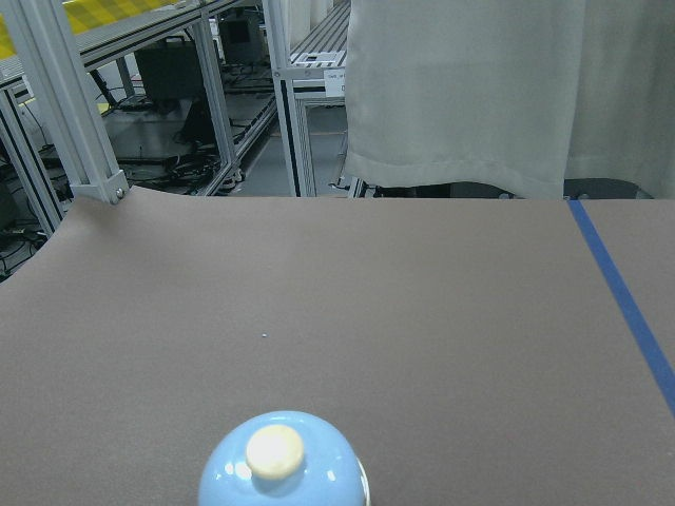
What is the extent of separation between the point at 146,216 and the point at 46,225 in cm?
101.9

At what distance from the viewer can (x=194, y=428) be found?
231mm

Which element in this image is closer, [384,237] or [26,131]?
[384,237]

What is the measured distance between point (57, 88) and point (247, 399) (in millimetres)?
279

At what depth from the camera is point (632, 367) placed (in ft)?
0.798

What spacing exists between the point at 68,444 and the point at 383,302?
0.180 metres

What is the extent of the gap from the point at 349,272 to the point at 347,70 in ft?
2.254

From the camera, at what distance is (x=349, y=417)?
23.1 centimetres

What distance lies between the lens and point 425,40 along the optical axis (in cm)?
86.9

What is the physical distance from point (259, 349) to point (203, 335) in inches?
1.49

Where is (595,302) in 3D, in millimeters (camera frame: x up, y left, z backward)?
(-27, -151, -286)

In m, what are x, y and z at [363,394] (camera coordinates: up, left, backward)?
(-0.069, -0.013, -0.242)

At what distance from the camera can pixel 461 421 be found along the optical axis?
0.225 m

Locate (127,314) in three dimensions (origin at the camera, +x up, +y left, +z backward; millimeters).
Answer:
(-37, 131, -305)

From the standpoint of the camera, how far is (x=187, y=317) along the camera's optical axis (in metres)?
0.299

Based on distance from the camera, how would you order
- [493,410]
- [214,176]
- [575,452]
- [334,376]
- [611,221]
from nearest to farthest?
[575,452], [493,410], [334,376], [611,221], [214,176]

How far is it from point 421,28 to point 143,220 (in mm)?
663

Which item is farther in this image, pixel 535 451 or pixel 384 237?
pixel 384 237

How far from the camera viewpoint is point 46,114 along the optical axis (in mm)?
374

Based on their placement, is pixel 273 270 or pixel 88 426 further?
pixel 273 270

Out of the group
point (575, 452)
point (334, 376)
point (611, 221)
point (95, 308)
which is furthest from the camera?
point (611, 221)

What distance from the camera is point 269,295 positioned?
0.312 meters

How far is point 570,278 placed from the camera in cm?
30.5
